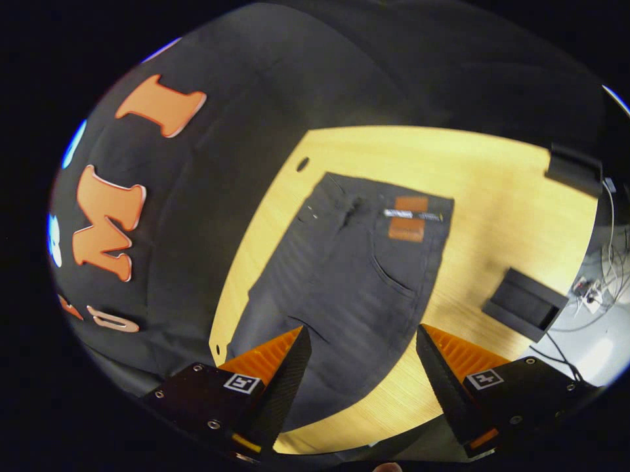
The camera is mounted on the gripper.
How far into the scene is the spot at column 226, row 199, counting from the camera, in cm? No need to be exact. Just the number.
64
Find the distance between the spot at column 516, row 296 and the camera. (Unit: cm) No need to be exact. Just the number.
12
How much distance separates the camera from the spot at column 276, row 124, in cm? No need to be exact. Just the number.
60
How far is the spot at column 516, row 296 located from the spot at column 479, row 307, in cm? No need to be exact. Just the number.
4
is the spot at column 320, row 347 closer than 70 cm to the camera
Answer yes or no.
yes
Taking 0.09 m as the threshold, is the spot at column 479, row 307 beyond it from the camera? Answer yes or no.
yes
